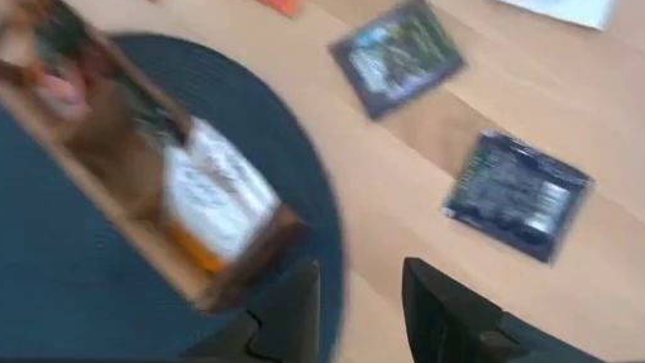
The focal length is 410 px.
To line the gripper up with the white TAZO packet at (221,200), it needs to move 0.073 metres left.
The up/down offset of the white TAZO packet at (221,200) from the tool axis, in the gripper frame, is 0.021 metres down.
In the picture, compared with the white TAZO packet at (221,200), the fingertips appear lower.
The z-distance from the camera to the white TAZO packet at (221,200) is 0.239 metres.
